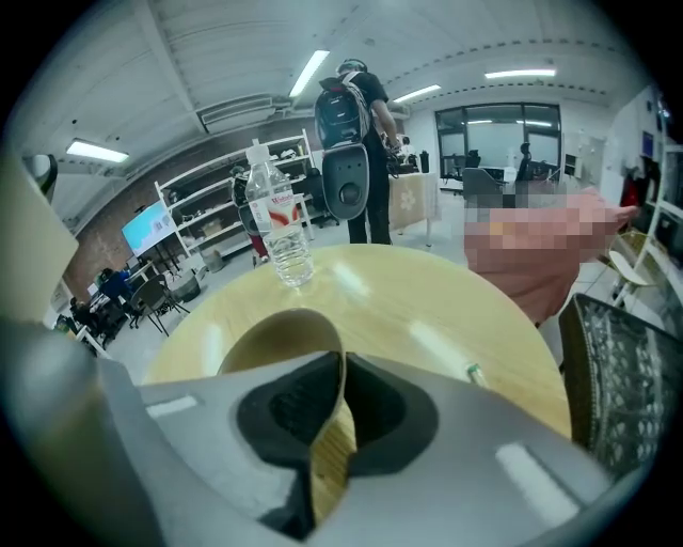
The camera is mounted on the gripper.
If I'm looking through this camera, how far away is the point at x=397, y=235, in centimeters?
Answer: The point at x=397, y=235 sits about 209.1 cm away.
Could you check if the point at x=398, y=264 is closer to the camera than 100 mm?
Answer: No
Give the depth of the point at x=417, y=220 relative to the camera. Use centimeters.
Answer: 139.8 cm.
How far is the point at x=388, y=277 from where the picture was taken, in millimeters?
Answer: About 252 mm from the camera.
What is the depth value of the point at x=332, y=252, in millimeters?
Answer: It's about 359 mm away.
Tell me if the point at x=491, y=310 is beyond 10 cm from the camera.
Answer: Yes
